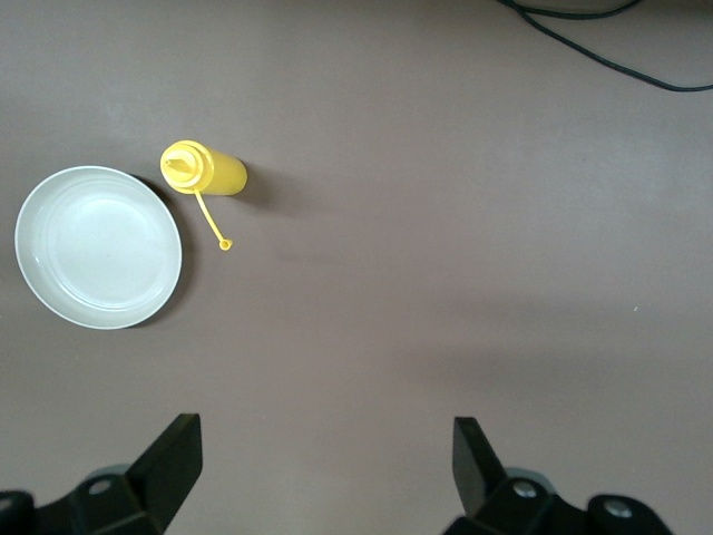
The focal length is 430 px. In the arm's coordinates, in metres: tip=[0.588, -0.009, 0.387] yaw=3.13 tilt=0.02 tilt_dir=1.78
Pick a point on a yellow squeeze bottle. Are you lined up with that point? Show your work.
Yellow squeeze bottle: at (196, 169)
Spot straight below the gripper: (346, 275)
Gap right in the image ≈ -0.131 m
Gap up in the image ≈ 0.120 m
Image right, in the arm's axes = (cos(yaw), sin(yaw)) = (cos(3.13), sin(3.13)) = (-1.000, 0.012)
Image up, in the arm's axes = (-sin(yaw), cos(yaw)) = (-0.012, -1.000)
Move = gap right × image right + gap up × image up = -0.131 × (-1.000, 0.012) + 0.120 × (-0.012, -1.000) = (0.130, -0.122) m
New position = tip + move = (0.588, -0.009) + (0.130, -0.122) = (0.718, -0.131) m
Distance to move = √(0.130² + (-0.122)²) = 0.178 m
Lined up (within 0.02 m)? 0.178 ≥ 0.02, so no
